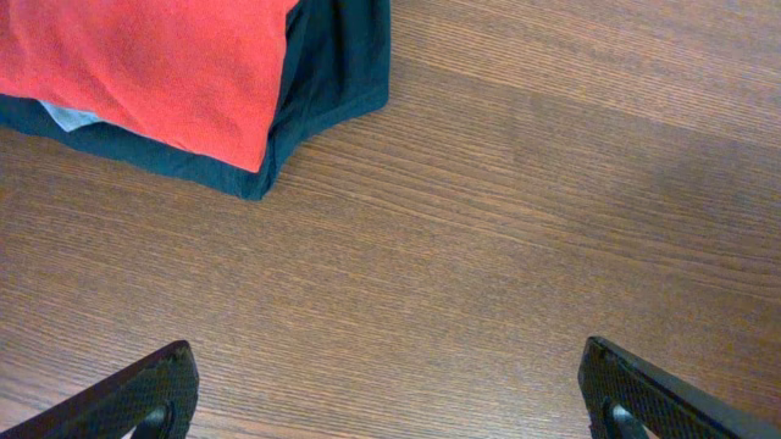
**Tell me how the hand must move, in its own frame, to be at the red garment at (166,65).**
left: 9.1 cm, up: 5.9 cm and forward: 10.1 cm

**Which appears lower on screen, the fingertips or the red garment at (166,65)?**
the fingertips

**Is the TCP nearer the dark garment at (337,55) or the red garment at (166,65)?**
the red garment

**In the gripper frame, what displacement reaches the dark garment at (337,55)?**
left: 3.4 cm, up: 5.6 cm and forward: 20.2 cm

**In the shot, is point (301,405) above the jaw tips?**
no

